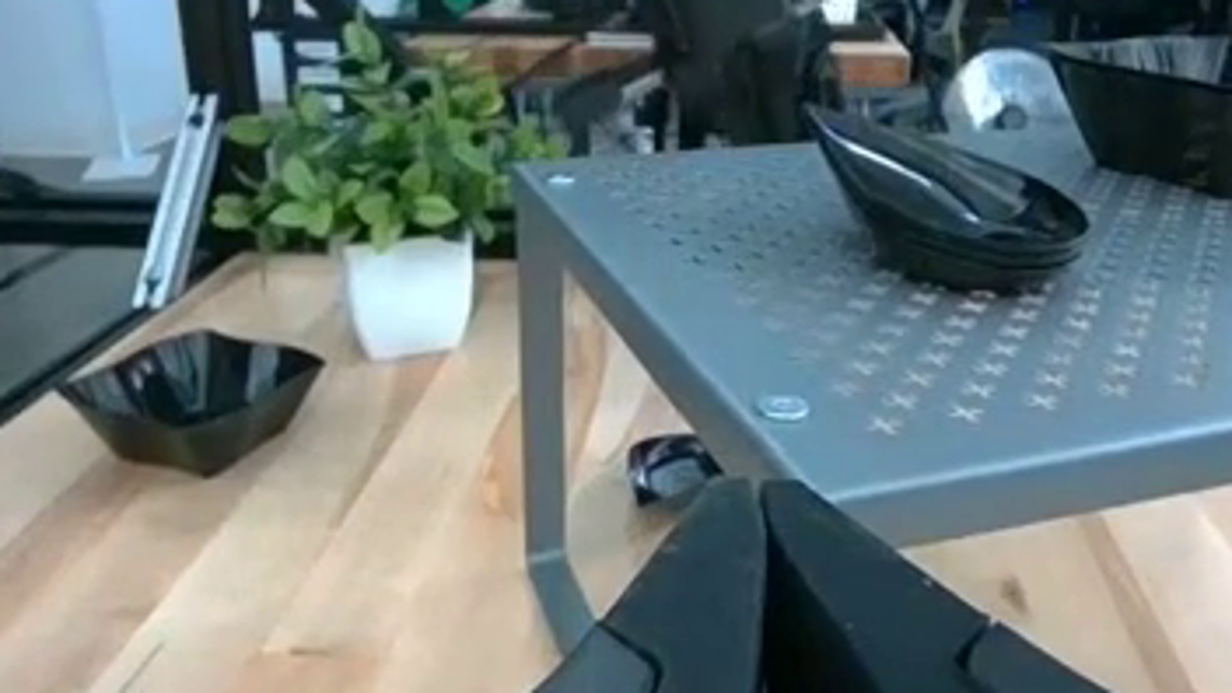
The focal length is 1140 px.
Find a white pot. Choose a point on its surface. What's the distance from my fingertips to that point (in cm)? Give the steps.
Where the fingertips would meet: at (785, 550), depth: about 10.9 cm
White pot: at (411, 285), depth: about 58.2 cm
Ahead = object depth - fingertip depth = 58.2 - 10.9 = 47.3 cm
Right of the fingertips: about -14.5 cm
Down from the fingertips: about -5.5 cm
Distance = sqrt(ahead^2 + right^2 + down^2) = sqrt(47.3^2 + (-14.5)^2 + (-5.5)^2) = 49.8 cm
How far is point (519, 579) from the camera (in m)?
0.42
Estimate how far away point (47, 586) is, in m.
0.41
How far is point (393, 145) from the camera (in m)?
0.54
